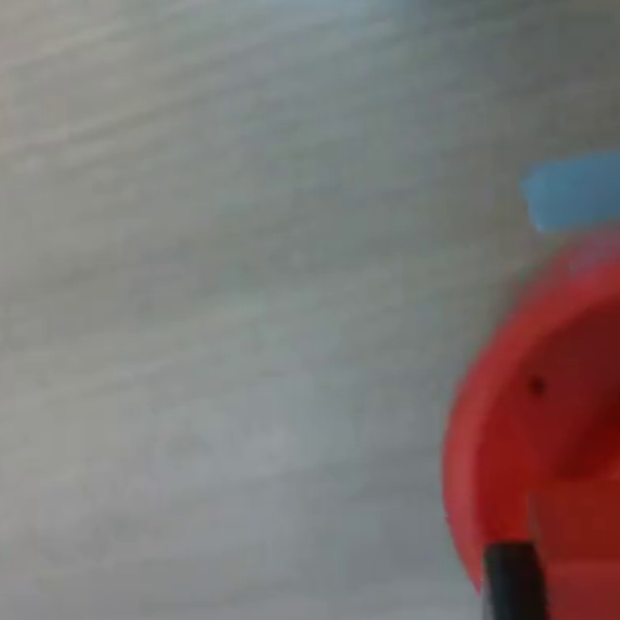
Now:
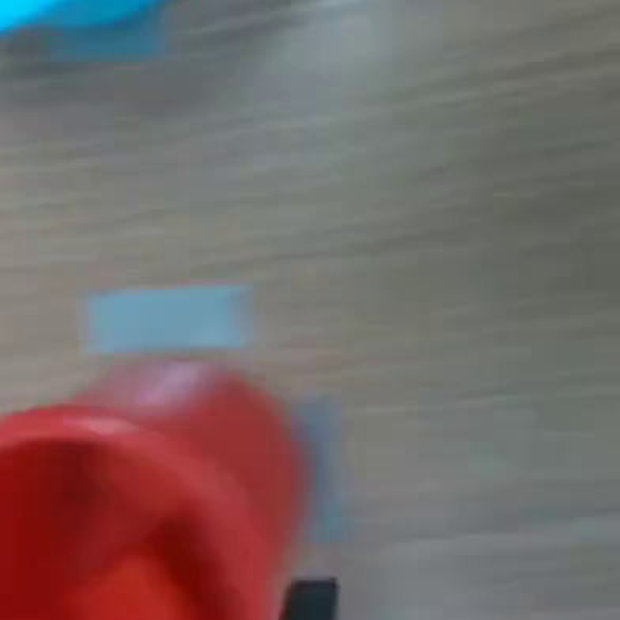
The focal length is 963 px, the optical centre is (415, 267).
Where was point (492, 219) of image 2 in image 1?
out of view
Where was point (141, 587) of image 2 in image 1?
out of view
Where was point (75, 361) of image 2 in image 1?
[506, 244]
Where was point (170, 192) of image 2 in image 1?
[605, 42]
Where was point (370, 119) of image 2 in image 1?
out of view
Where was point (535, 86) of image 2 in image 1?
out of view
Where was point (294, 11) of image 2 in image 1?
out of view
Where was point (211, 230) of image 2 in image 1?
out of view
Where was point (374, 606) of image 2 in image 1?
out of view
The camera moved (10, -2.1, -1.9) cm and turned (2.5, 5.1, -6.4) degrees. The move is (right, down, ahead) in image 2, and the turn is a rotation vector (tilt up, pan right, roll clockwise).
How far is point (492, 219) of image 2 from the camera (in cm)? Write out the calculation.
Match in image 1: out of view, so can't triangulate
Estimated depth: about 26.6 cm
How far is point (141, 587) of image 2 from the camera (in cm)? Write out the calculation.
Match in image 1: out of view, so can't triangulate
Estimated depth: about 25.8 cm
